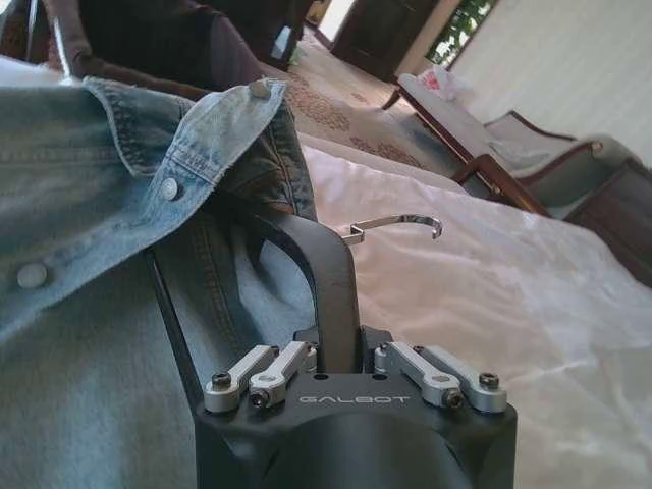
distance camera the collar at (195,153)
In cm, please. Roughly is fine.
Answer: 28 centimeters
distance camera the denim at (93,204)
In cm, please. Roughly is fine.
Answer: 28 centimeters
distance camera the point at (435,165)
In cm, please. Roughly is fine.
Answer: 327 centimeters
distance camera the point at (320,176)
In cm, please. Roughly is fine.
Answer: 61 centimeters
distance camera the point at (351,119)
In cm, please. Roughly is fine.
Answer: 304 centimeters
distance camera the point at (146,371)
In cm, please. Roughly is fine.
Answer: 27 centimeters
